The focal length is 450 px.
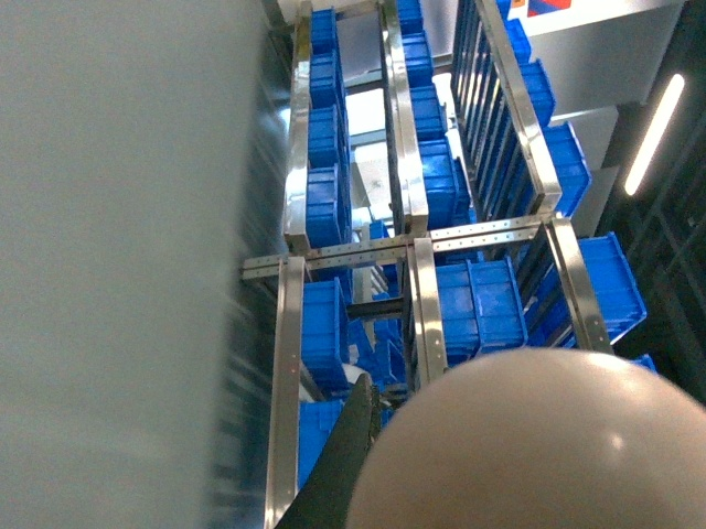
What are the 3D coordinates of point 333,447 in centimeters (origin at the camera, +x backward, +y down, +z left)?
(-8.1, 3.2, 0.6)

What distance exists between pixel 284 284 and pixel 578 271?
1194 millimetres

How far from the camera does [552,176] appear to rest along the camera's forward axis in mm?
1859

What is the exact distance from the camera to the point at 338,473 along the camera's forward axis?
0.247 ft

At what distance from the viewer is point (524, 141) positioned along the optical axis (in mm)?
1982

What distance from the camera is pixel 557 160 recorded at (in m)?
1.946

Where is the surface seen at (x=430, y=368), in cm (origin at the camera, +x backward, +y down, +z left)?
(-160.0, 33.9, -24.0)

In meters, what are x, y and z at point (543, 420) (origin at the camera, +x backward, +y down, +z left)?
(-0.065, 0.022, -0.026)

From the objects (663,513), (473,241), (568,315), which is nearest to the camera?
(663,513)

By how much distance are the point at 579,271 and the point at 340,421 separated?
173.5 cm

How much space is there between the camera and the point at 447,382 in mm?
78

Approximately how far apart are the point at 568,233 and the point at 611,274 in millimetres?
218

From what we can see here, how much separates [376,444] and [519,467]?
25 millimetres

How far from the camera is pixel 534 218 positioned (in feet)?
6.295

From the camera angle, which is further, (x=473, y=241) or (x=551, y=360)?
(x=473, y=241)

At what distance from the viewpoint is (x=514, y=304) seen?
1.703m

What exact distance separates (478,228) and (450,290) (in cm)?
35.0

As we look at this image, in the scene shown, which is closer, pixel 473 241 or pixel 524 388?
pixel 524 388

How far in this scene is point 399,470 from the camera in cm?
6.9

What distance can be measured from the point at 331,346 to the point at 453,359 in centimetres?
49.1

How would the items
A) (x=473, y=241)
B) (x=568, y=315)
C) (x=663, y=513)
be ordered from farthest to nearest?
(x=473, y=241) > (x=568, y=315) > (x=663, y=513)

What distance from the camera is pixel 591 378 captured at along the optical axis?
0.227 ft
